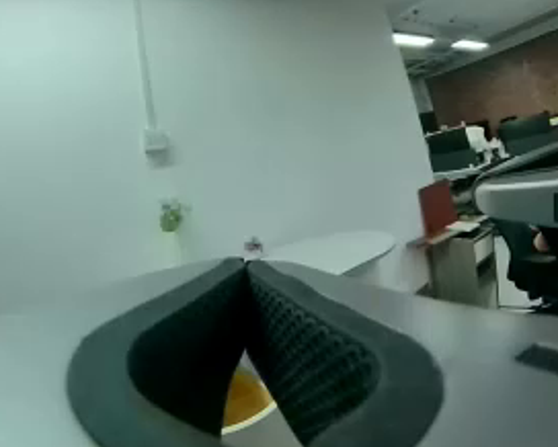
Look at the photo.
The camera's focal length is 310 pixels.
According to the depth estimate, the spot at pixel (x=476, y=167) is 3.7 m from the camera.
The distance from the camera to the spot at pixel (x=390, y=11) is 2.9 m.
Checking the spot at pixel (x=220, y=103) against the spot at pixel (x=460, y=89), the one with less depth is the spot at pixel (x=220, y=103).
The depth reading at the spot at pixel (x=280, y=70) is 1.5 m.
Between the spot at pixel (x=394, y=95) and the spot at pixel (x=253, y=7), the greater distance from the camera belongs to the spot at pixel (x=394, y=95).
